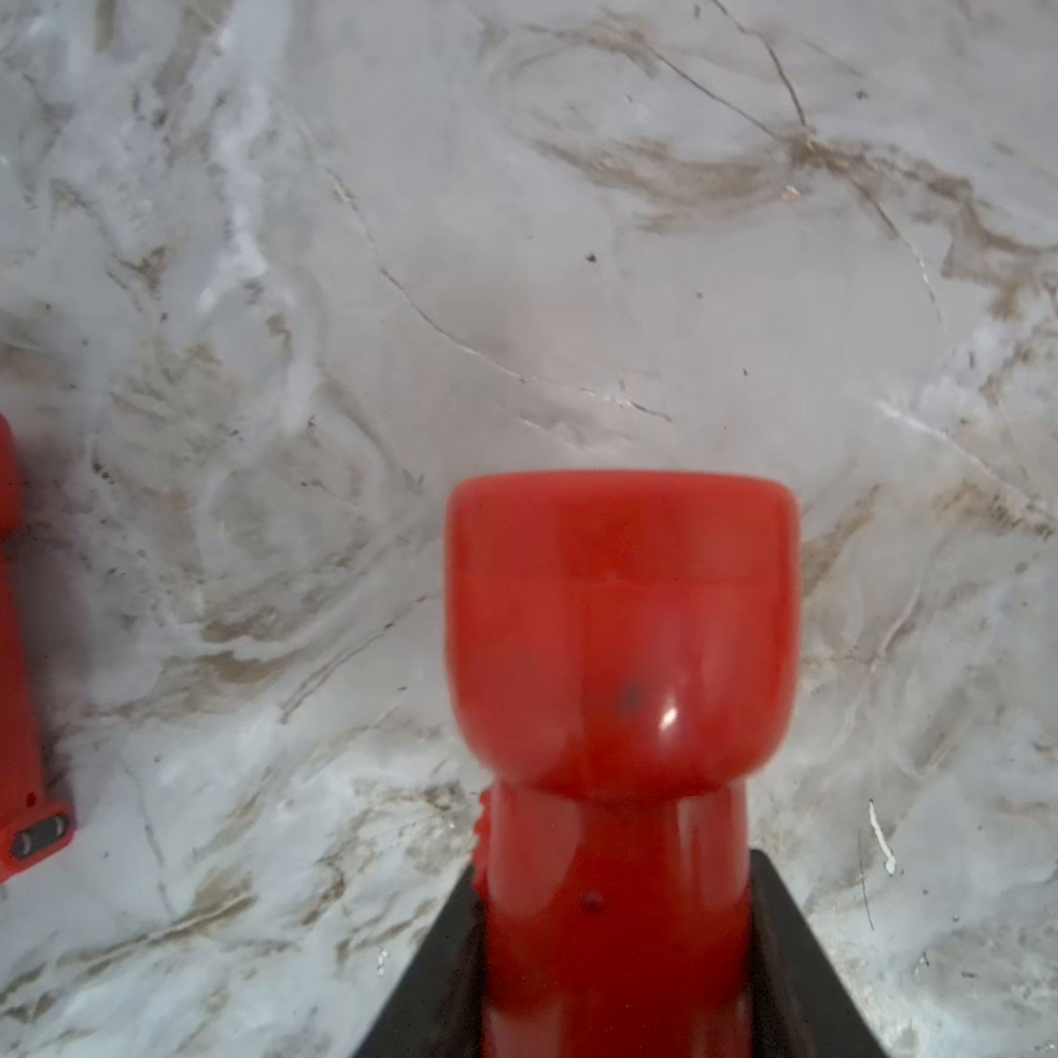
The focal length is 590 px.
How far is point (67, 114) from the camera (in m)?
0.191
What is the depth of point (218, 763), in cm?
17.2
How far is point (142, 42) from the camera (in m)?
0.192
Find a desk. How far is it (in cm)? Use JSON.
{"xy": [964, 273], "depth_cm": 18.1}
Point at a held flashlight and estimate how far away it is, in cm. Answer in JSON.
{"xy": [619, 623], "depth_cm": 6.2}
